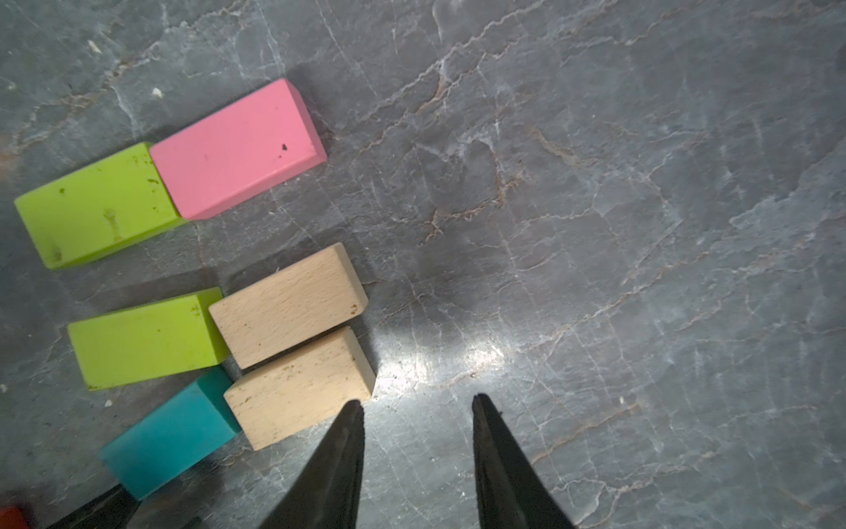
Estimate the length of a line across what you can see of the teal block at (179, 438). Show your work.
Actual size ≈ 2.9 cm
Edges: (157, 408), (197, 462)
Size in pixels = √((197 − 157)² + (462 − 408)²) = 67 px
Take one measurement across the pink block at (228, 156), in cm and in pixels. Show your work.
Actual size ≈ 6.2 cm
Edges: (166, 188), (309, 116)
Size in pixels = √((309 − 166)² + (188 − 116)²) = 160 px
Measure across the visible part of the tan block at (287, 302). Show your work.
Actual size ≈ 2.9 cm
Edges: (274, 274), (305, 339)
Size in pixels = √((305 − 274)² + (339 − 274)²) = 72 px
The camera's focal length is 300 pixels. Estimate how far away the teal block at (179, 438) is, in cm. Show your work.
Distance = focal length × actual size ÷ size in pixels = 300 × 2.9 ÷ 67 = 13.0 cm
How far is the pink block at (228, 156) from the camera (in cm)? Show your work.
Distance = focal length × actual size ÷ size in pixels = 300 × 6.2 ÷ 160 = 11.6 cm
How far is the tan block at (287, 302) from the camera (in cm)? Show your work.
Distance = focal length × actual size ÷ size in pixels = 300 × 2.9 ÷ 72 = 12.1 cm
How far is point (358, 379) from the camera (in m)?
0.128
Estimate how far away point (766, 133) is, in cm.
12.3
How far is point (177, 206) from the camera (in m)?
0.117
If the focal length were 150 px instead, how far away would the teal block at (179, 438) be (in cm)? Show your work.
Distance = focal length × actual size ÷ size in pixels = 150 × 2.9 ÷ 67 = 6.5 cm
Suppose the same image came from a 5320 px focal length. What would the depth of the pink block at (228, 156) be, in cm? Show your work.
Distance = focal length × actual size ÷ size in pixels = 5320 × 6.2 ÷ 160 = 206.2 cm
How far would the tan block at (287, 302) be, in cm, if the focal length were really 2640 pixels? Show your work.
Distance = focal length × actual size ÷ size in pixels = 2640 × 2.9 ÷ 72 = 106.3 cm
